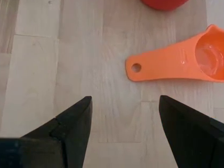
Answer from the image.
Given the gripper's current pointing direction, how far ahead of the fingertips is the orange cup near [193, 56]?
Close to 0.081 metres.
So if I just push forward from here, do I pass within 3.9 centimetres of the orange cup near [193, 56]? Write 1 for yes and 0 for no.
0
